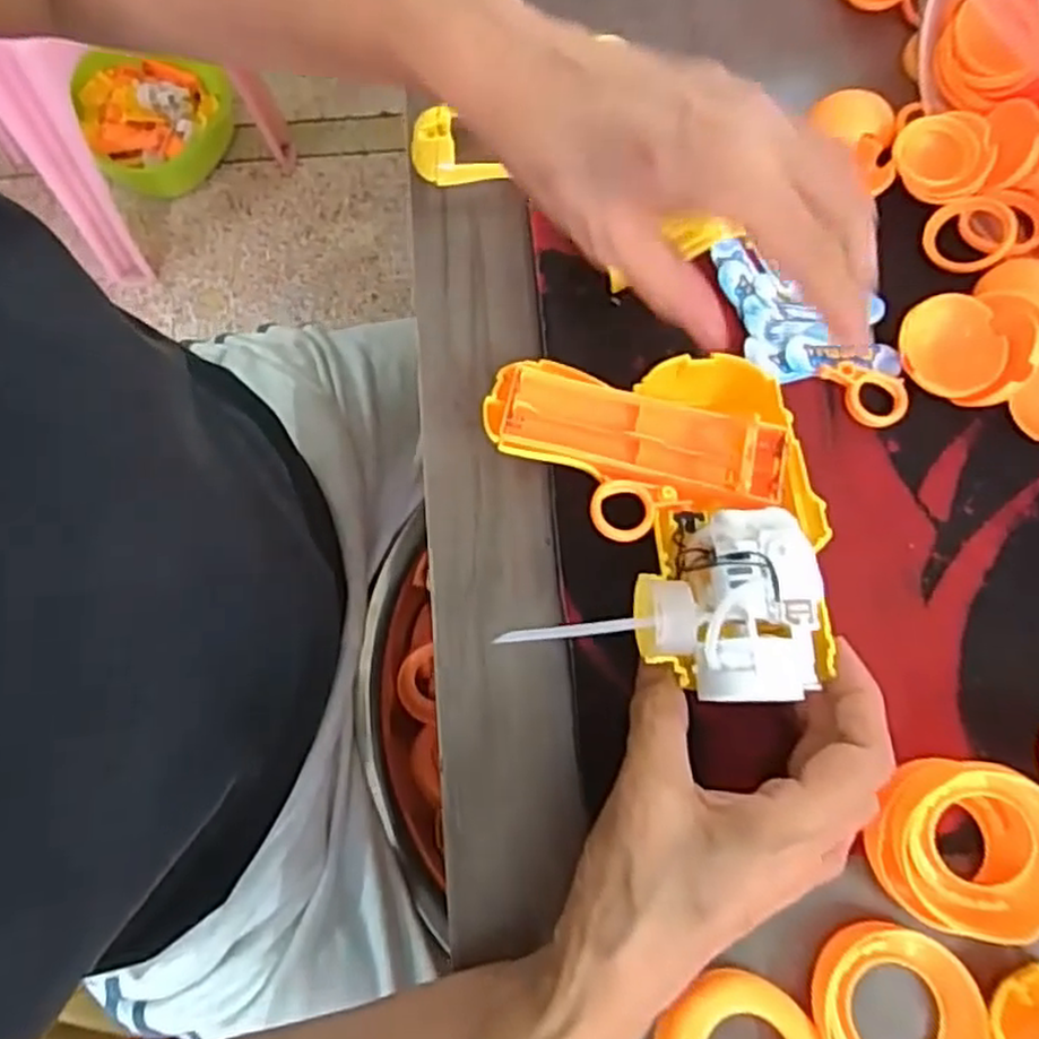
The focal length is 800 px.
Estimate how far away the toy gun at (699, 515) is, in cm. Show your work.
Endpoints: (497, 640), (836, 640)
Real size ≈ 13.1 cm
Size in pixels = 836 − 497 = 339 px
Distance = focal length × real size ÷ size in pixels = 800 × 13.1 ÷ 339 = 30.9 cm
